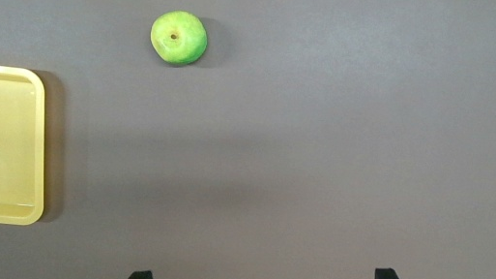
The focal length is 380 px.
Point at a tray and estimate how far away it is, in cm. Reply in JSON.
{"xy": [11, 92], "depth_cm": 62.5}
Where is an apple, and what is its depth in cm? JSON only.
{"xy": [178, 36], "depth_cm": 55.6}
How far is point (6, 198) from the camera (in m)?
0.654
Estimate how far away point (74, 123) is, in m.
0.638
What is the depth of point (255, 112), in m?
0.636
